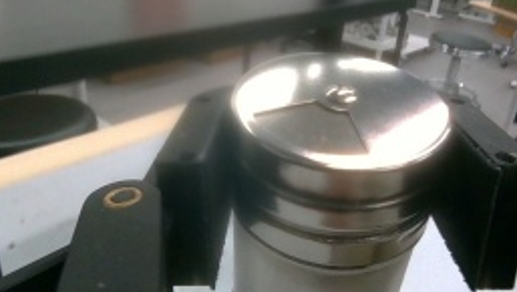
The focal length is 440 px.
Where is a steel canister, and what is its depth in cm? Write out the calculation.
Pixel: (342, 121)
Endpoints: (235, 199), (418, 201)
Size in pixels = √((418 - 235)² + (201 - 199)²) = 183 px
True size ≈ 3.3 cm
Distance from the camera = focal length · true size / size in pixels = 440 · 3.3 / 183 = 7.9 cm
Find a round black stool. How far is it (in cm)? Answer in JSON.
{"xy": [19, 121], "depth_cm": 102.8}
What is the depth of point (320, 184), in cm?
6.9
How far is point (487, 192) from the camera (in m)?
0.073
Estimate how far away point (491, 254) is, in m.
0.075
